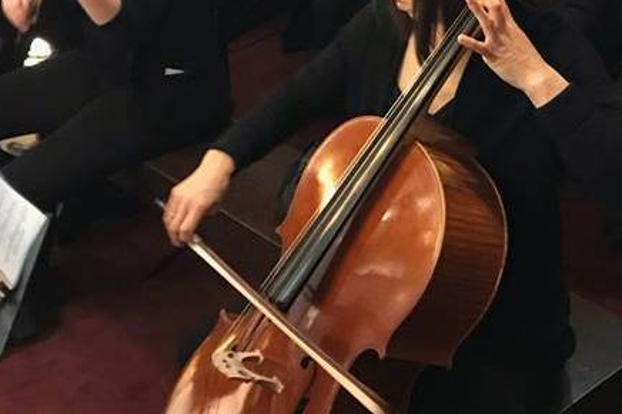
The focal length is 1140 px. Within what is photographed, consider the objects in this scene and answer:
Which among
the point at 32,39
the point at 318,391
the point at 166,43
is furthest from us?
the point at 32,39

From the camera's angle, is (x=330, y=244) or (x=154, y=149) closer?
(x=330, y=244)

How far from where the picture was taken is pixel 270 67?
2.74 meters

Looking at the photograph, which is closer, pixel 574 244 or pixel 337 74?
pixel 337 74

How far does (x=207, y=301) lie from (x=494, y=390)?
98 centimetres

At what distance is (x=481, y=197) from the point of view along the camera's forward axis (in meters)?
1.28

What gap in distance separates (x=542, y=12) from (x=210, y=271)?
1170 mm

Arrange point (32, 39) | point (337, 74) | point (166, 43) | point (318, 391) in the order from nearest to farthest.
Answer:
point (318, 391) < point (337, 74) < point (166, 43) < point (32, 39)

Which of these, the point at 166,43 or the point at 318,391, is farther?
the point at 166,43

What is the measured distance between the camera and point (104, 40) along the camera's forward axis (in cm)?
206

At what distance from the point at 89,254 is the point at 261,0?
2.59 feet

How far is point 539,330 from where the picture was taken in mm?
1451

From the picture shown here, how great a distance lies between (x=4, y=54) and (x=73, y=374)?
76cm

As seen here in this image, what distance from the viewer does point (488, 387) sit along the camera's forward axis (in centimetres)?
142

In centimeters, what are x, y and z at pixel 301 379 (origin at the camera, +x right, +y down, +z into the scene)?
(-1, 20, 131)

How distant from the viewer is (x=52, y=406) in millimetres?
2086

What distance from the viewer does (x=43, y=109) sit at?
230cm

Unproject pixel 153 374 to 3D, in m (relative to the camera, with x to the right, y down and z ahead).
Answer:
(-0.29, 0.31, 2.13)

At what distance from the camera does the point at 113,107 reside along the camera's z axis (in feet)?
7.05

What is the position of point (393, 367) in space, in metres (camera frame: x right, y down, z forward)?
(0.10, 0.19, 1.32)

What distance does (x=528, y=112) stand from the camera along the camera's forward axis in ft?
4.53

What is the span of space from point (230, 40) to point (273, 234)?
3.57 feet

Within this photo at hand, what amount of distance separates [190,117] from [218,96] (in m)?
0.07
